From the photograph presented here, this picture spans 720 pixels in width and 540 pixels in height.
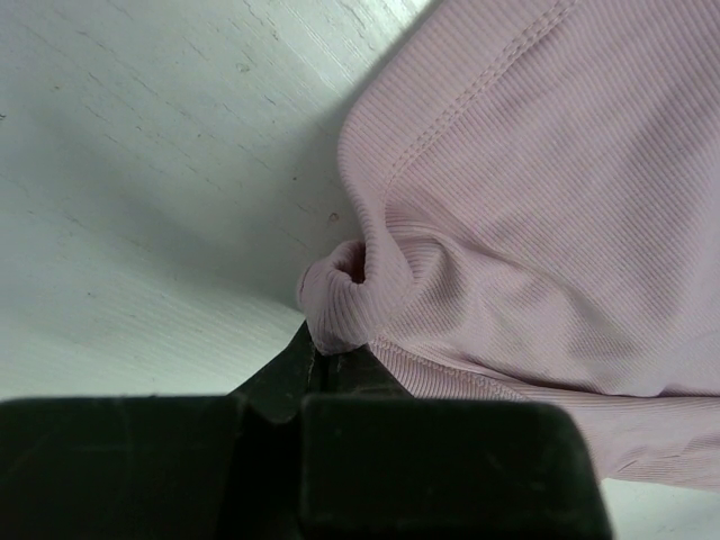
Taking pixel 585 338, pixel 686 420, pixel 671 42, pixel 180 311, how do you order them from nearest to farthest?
1. pixel 671 42
2. pixel 180 311
3. pixel 585 338
4. pixel 686 420

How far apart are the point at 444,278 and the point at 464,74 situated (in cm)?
6.2

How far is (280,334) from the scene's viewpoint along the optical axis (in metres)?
0.158

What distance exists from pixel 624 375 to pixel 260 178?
0.597 feet

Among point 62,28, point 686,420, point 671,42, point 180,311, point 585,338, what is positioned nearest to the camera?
point 62,28

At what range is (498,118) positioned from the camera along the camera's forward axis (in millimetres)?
119

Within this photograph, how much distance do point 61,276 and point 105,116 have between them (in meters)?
0.053

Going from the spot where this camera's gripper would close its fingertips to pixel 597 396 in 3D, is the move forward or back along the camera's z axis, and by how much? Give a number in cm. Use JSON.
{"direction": "forward", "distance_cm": 6.4}

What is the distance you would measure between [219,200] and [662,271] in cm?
15.3

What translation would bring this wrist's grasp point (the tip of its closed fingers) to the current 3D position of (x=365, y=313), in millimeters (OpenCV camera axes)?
(9, -6, -32)

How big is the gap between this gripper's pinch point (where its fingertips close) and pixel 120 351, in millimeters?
75

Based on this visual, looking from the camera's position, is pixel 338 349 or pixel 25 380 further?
pixel 25 380

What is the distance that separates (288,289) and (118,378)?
73mm

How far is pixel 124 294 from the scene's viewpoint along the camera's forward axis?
137 mm

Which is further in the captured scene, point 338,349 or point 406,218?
point 406,218

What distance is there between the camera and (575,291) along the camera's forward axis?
0.532ft

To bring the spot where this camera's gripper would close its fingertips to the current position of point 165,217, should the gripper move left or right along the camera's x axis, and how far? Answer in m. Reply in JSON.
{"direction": "left", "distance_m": 0.046}

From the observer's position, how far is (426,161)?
0.405 ft

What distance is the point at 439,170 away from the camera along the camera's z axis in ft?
0.411

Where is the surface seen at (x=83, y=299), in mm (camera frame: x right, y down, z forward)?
(-83, 8, 136)

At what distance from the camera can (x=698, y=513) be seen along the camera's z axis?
37.6 cm

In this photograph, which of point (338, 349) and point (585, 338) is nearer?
point (338, 349)

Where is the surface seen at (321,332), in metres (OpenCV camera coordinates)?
(-0.008, 0.015, 0.112)

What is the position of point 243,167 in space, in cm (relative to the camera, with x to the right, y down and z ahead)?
(-2.9, -2.8, 11.7)

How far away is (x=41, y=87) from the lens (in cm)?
9.8

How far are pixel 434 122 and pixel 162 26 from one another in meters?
0.068

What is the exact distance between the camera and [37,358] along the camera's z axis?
147mm
